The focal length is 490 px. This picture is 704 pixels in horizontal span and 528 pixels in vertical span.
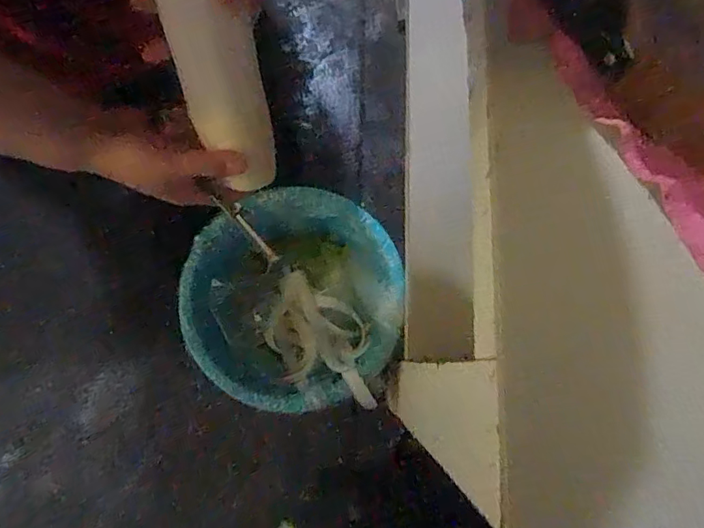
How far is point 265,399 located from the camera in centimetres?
67.1

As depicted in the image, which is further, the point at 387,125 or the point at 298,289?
the point at 298,289

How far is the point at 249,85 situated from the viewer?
1.228 feet

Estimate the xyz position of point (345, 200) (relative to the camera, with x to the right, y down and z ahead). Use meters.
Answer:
(-0.010, -0.091, 0.700)

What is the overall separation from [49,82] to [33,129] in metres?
0.035

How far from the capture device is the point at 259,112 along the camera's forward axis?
384 millimetres

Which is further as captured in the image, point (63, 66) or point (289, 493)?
point (289, 493)

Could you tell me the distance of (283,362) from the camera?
0.703m

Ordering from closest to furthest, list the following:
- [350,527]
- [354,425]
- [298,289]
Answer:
[350,527] → [354,425] → [298,289]

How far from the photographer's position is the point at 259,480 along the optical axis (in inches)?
24.92

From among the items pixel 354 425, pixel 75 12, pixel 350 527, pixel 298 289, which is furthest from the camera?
pixel 298 289

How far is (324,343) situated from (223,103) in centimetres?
42.9

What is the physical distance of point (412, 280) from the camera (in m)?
0.664

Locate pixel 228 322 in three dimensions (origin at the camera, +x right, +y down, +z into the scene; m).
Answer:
(-0.176, 0.084, 0.698)

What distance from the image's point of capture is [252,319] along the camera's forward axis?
2.349ft

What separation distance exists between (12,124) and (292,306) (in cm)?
45.5

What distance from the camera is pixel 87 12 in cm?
34.6

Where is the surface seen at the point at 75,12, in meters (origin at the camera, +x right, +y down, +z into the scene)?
(-0.194, -0.177, 0.344)

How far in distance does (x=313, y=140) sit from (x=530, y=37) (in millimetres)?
452

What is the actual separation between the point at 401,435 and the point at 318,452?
114mm

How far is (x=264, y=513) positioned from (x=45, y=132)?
0.492 metres

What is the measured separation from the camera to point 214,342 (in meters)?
0.680

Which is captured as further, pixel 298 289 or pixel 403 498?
pixel 298 289
